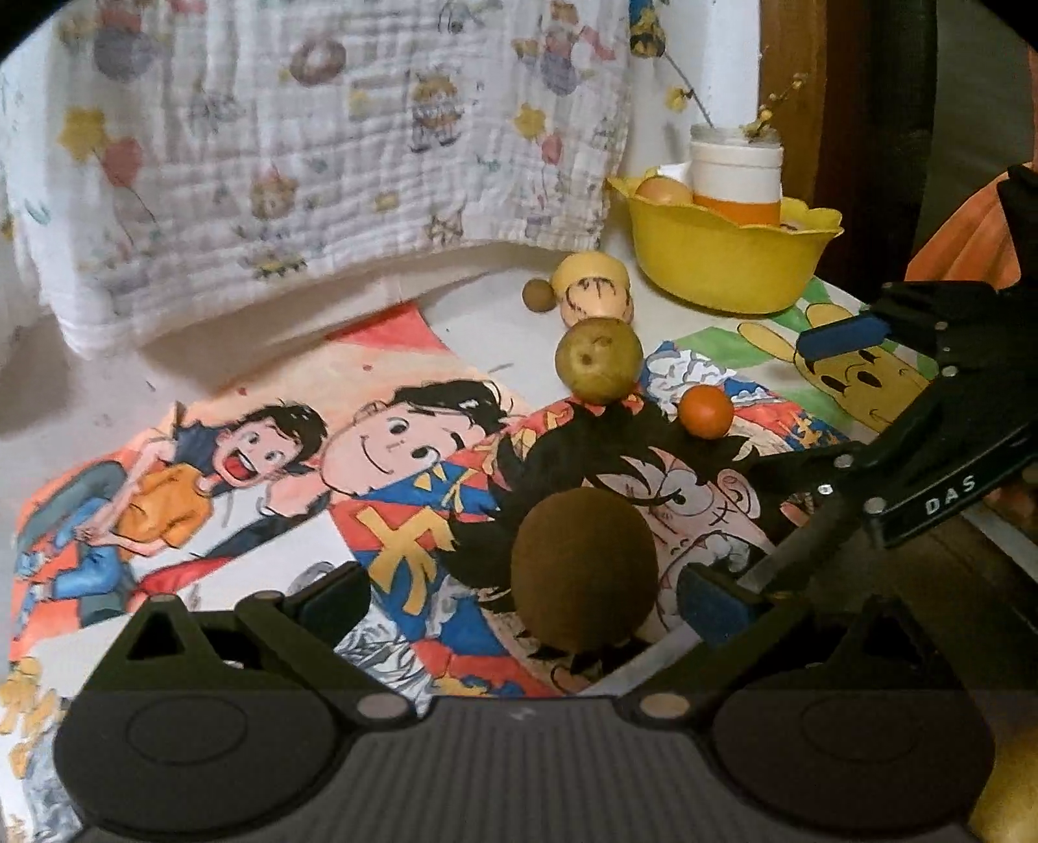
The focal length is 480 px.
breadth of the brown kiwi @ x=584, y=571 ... 2.1 inches
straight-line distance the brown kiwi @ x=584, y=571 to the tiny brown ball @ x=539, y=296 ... 11.1 inches
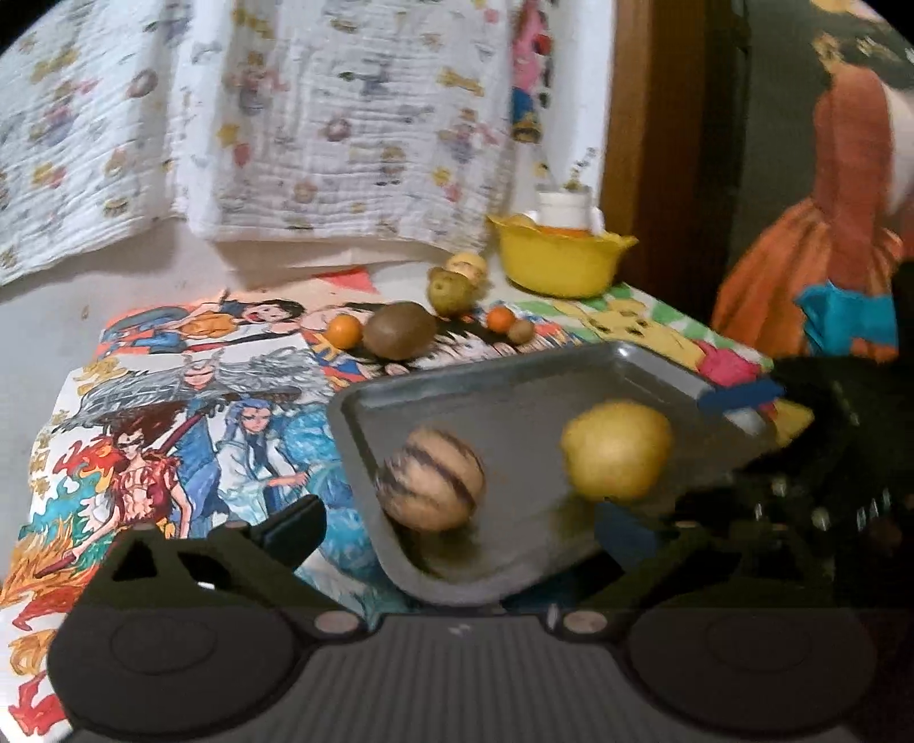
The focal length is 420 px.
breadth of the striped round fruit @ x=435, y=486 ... 1.8 inches
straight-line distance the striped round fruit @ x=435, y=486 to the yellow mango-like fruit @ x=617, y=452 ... 3.6 inches
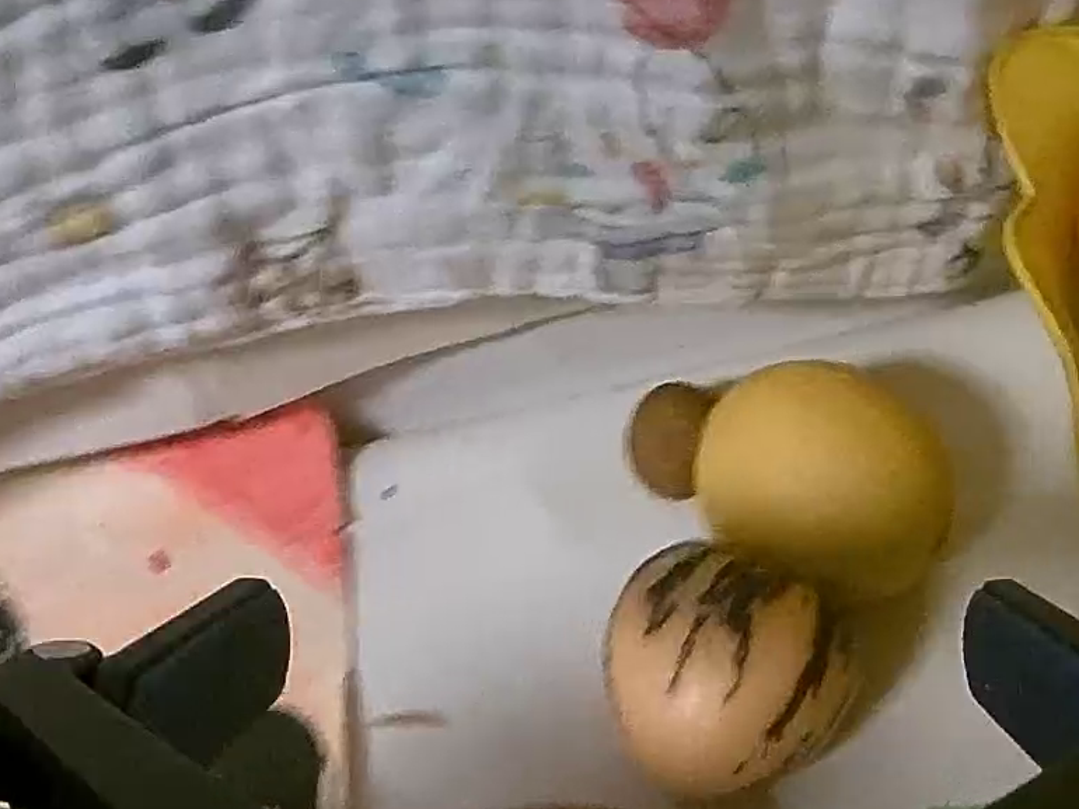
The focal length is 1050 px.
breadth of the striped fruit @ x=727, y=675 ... 1.9 inches
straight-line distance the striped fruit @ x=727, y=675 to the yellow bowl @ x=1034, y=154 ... 4.6 inches
